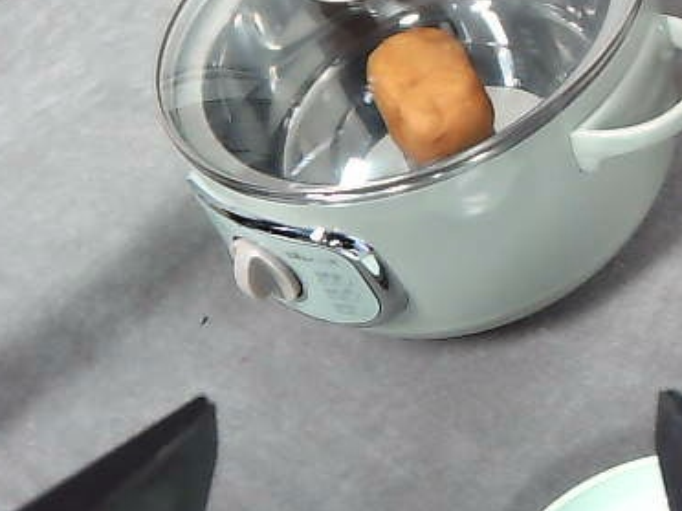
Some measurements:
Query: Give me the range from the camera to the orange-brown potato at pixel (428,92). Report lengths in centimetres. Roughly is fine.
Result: 40
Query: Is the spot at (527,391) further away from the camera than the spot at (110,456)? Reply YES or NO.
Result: YES
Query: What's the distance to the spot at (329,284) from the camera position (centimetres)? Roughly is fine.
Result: 37
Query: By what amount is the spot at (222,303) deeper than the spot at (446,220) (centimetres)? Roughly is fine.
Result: 17
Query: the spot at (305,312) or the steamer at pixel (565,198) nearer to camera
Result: steamer at pixel (565,198)
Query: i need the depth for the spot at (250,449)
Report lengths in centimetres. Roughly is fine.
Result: 44
